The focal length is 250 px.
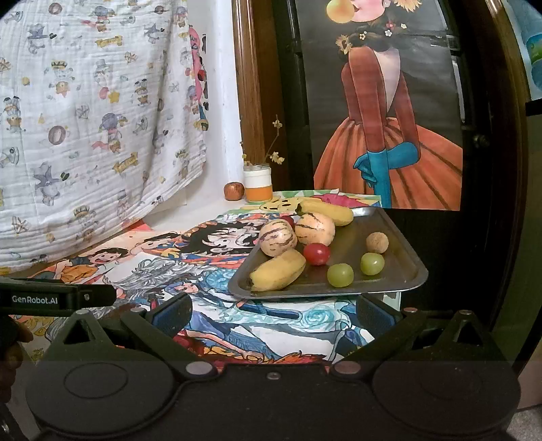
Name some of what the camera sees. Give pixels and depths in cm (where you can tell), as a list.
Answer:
- small brown round fruit (377, 242): 29.2 cm
- banana (279, 271): 24.1 cm
- red cherry tomato (317, 253): 29.2 cm
- table (203, 207)
- grey metal tray (400, 271): 24.6 cm

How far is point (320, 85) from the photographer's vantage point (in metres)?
0.833

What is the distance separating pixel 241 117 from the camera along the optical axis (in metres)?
0.766

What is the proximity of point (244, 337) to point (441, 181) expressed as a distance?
0.917 metres

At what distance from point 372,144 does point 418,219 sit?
33.4 centimetres

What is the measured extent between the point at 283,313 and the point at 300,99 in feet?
2.915

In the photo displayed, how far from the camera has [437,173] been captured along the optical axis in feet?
2.553

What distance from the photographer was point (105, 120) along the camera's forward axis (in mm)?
379

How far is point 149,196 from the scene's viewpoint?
0.529 m

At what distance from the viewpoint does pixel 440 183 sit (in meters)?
0.784

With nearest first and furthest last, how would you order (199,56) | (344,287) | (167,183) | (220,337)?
(220,337) < (344,287) < (167,183) < (199,56)

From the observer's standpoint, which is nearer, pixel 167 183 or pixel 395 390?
pixel 395 390

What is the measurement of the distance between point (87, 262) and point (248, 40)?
797mm

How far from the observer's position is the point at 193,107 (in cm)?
61.7

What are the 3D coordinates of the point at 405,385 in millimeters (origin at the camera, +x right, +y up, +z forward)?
(30, -34, 44)

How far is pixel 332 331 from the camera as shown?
19.1 cm

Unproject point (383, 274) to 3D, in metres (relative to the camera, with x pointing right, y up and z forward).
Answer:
(0.116, -0.043, 0.250)

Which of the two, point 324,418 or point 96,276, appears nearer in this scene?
point 324,418
